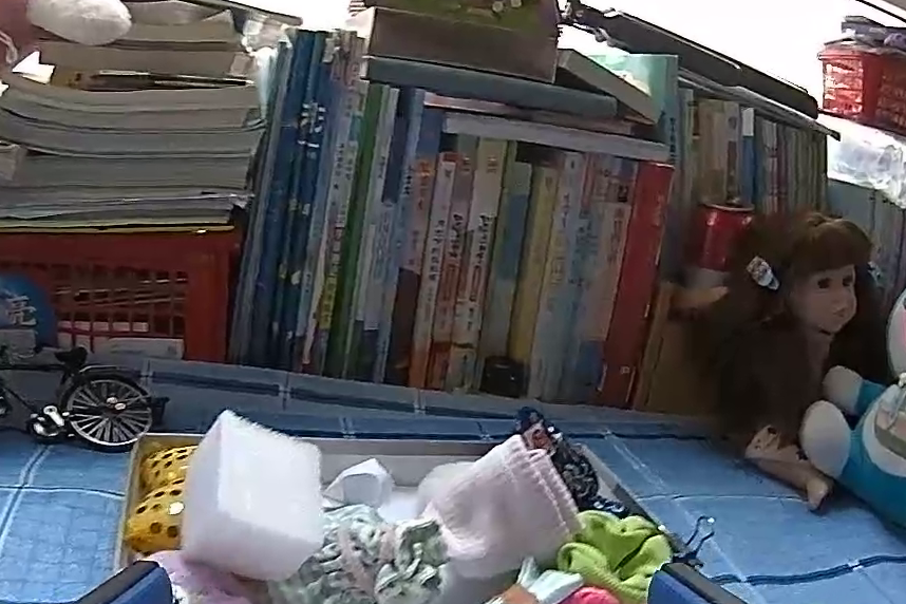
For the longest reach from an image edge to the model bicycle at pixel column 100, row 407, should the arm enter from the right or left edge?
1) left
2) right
2) right
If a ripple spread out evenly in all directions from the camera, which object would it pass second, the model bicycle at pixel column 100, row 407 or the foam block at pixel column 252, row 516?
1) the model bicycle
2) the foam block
1) the model bicycle
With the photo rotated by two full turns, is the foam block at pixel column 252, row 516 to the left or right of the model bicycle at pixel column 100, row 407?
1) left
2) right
2) right
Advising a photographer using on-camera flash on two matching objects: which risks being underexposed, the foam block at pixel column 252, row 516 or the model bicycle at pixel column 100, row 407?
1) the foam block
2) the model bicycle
2) the model bicycle
